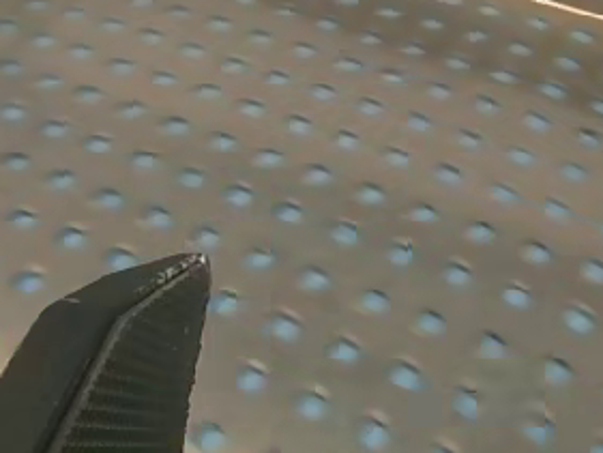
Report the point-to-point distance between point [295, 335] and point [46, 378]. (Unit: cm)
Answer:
14.6
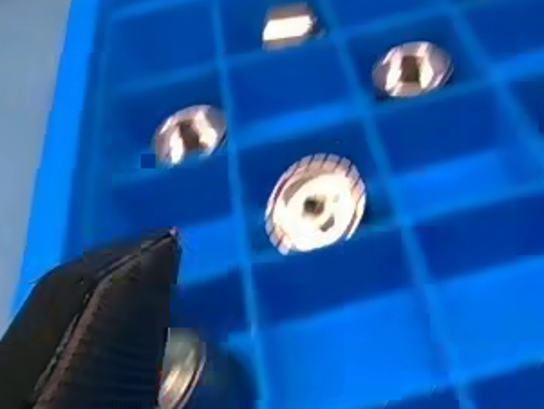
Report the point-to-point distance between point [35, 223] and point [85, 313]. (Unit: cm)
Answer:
14.9
